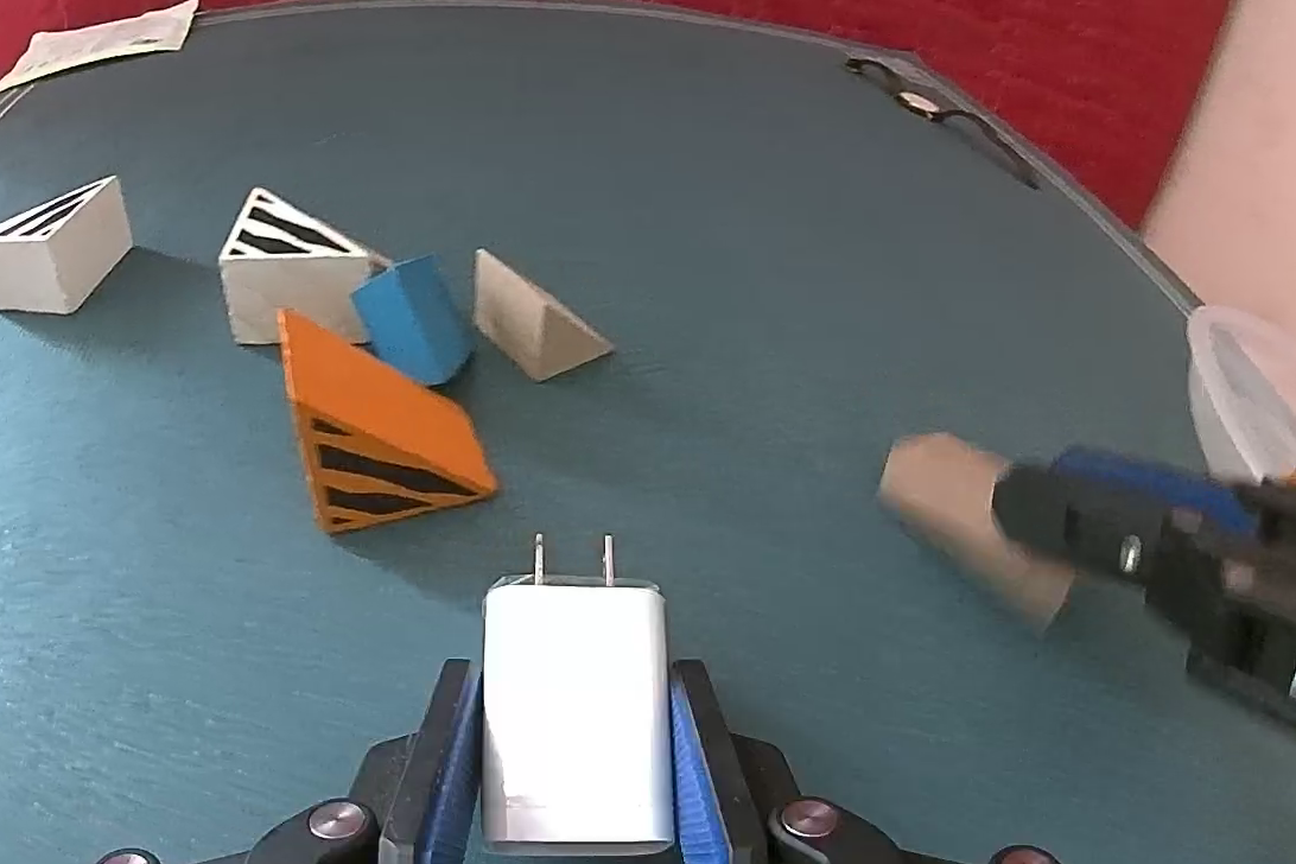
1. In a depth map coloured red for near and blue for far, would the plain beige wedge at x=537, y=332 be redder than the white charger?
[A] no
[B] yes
[A]
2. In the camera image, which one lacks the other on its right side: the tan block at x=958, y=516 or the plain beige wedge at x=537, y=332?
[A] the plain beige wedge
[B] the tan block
[B]
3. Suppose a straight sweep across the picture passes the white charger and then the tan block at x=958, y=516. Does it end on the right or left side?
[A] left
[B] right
[B]
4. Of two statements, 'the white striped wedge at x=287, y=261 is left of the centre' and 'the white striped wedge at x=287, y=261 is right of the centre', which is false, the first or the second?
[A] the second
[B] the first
[A]
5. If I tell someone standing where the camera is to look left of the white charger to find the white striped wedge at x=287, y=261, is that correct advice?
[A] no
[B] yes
[B]
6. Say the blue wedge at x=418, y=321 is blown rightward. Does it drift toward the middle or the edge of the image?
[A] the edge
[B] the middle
[B]
